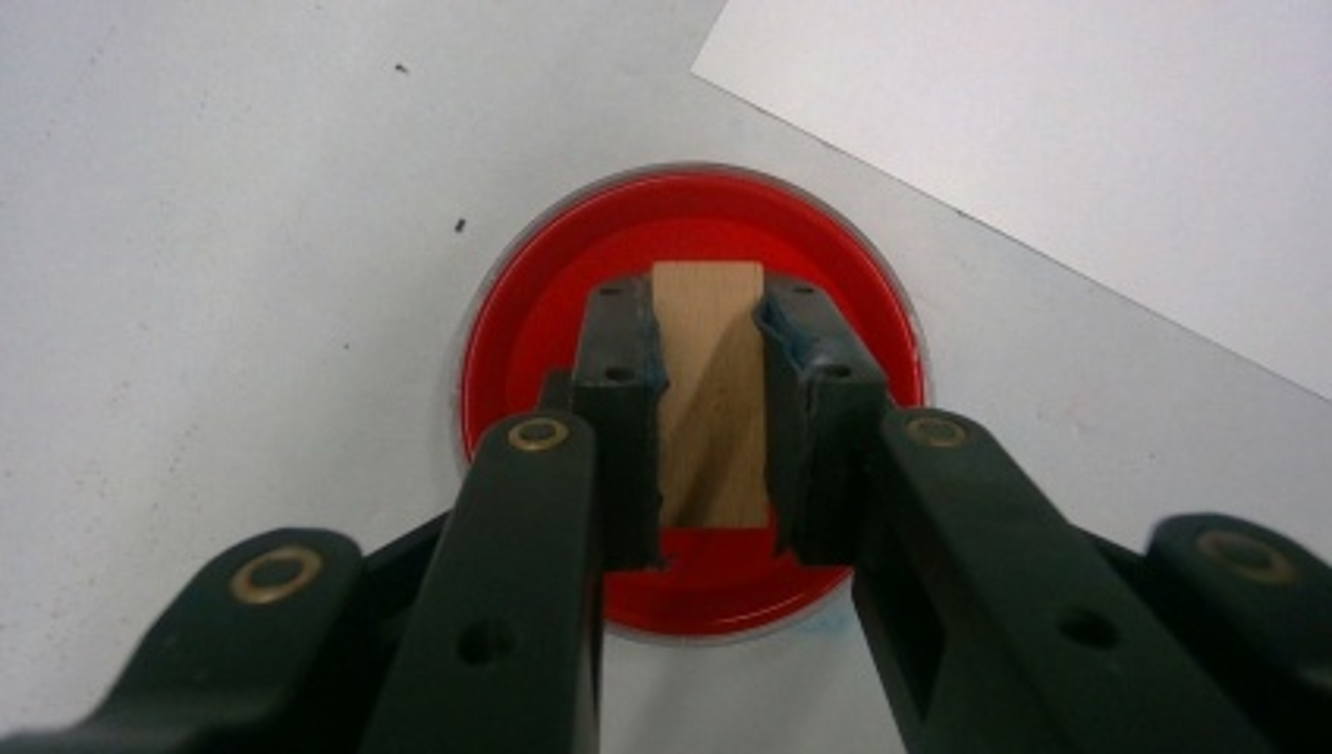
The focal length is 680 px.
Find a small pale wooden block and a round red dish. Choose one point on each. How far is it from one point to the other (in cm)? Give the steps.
Small pale wooden block: pixel (705, 290), depth ≈ 10.0 cm
Round red dish: pixel (702, 212), depth ≈ 11.4 cm
Offset in the image plane ≈ 1.5 cm
Depth offset = 11.4 - 10.0 = 1.4 cm
Distance = √(offset in the image plane² + depth offset²) = √(1.5² + 1.4²) = 2.1 cm
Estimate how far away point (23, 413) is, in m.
0.13
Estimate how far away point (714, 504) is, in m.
0.10
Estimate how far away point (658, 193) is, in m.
0.11
